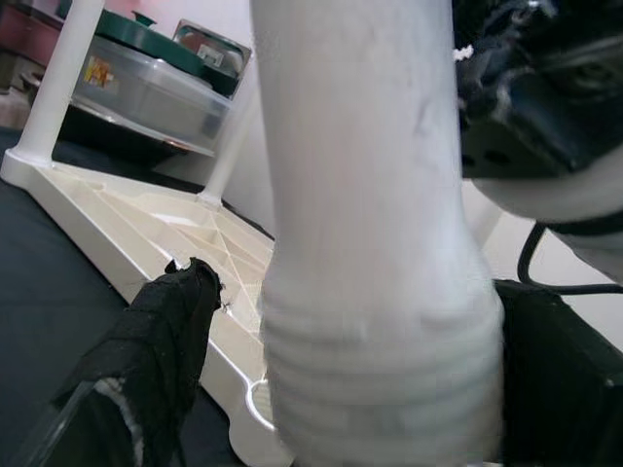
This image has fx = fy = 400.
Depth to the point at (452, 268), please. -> about 0.067 meters
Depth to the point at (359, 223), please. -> about 0.065 meters
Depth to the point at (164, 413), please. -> about 0.068 meters
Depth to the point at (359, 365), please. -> about 0.066 meters
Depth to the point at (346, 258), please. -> about 0.067 meters
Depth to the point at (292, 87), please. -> about 0.068 meters
